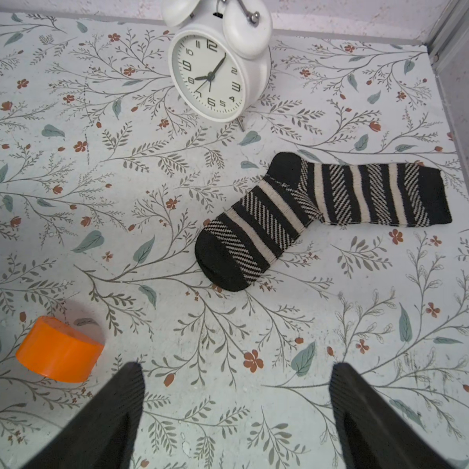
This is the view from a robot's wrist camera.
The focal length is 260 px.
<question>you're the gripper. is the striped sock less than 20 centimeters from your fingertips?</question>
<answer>No</answer>
